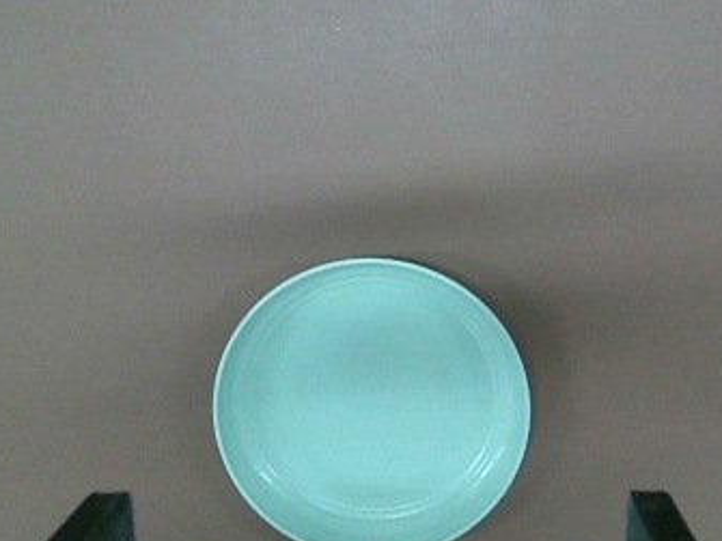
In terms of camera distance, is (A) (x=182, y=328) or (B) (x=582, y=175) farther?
(A) (x=182, y=328)

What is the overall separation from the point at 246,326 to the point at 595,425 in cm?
23.5

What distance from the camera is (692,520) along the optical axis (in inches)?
21.88

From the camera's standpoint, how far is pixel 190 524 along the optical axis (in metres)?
0.591

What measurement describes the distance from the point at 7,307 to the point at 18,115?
12.6 cm

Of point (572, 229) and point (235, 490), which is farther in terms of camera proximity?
point (235, 490)

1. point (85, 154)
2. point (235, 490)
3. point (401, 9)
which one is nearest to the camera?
point (401, 9)

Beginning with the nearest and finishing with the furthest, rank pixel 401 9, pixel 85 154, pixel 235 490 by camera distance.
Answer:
1. pixel 401 9
2. pixel 85 154
3. pixel 235 490

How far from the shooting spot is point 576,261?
52.6 cm

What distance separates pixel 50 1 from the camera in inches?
20.57

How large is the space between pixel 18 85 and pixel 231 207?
0.154 meters

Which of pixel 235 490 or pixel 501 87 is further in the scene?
pixel 235 490

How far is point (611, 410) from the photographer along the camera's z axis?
21.44 inches

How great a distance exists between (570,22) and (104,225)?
0.321m

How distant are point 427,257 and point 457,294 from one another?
1.29 inches

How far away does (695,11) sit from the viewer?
19.06 inches

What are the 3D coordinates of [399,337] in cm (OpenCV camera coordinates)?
(2.6, 4.2, 54.2)

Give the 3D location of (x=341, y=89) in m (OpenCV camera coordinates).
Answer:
(-0.012, -0.113, 0.517)

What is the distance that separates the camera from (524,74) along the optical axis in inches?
19.82

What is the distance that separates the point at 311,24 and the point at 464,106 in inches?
4.22

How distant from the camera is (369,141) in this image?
20.55 inches

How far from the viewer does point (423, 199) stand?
527 millimetres

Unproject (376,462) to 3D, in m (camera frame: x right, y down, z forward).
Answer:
(0.011, 0.125, 0.561)
